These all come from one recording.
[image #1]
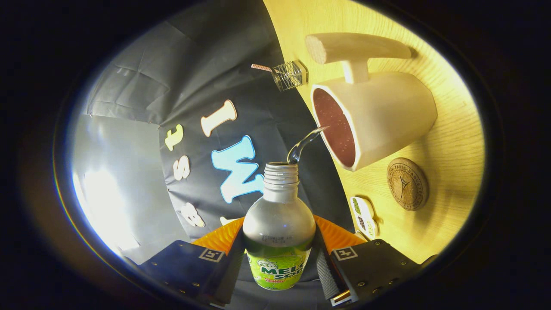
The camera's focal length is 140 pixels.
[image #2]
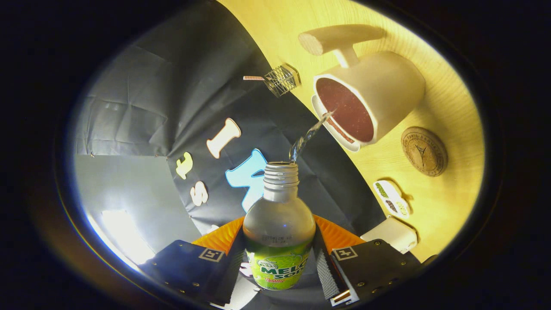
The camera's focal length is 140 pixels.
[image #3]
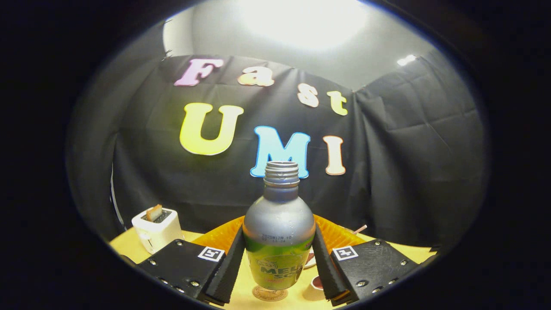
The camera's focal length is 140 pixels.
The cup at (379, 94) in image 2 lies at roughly six centimetres from the camera.
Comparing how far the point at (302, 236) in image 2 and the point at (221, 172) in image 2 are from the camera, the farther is the point at (221, 172) in image 2.
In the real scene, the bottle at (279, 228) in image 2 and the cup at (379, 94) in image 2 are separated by twelve centimetres, point to point.
